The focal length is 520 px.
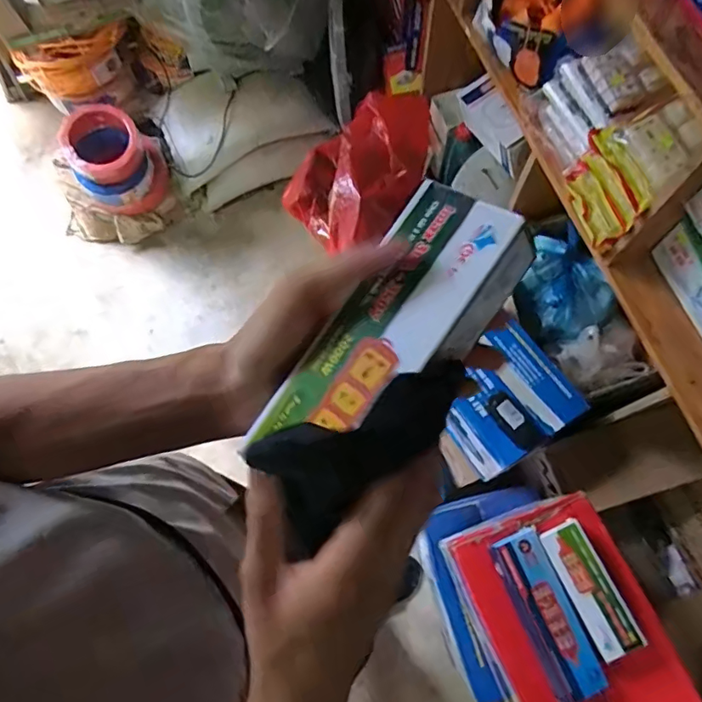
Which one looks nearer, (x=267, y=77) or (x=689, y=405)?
(x=689, y=405)

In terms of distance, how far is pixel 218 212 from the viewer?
1701 mm

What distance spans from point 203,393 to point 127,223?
1.538 meters

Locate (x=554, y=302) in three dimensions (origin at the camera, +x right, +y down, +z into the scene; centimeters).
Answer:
(43.9, -10.5, 111.2)

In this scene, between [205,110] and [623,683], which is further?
[205,110]

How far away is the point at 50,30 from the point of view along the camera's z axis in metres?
1.509

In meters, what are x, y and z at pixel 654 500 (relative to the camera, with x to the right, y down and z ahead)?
(0.635, 0.312, 1.078)

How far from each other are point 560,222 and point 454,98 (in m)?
0.463

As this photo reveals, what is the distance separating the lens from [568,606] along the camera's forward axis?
0.745 metres

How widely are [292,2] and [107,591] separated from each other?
5.514 ft

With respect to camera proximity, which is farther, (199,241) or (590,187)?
(199,241)

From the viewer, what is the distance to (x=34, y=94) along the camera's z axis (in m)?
1.984

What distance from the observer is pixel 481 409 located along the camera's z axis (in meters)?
0.975

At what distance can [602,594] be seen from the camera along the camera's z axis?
0.742 meters

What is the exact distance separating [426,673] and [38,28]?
204.1 centimetres

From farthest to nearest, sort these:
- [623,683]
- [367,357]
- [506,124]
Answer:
[506,124] → [623,683] → [367,357]

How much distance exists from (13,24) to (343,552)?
6.215 ft

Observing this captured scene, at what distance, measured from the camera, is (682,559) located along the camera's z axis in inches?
40.26

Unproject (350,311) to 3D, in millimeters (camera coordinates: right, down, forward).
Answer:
(0, -21, 276)

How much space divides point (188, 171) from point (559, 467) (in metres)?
1.408

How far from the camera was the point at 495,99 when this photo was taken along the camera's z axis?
1158mm

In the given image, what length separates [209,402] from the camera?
0.980 feet

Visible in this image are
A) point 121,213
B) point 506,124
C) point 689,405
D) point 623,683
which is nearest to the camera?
point 623,683
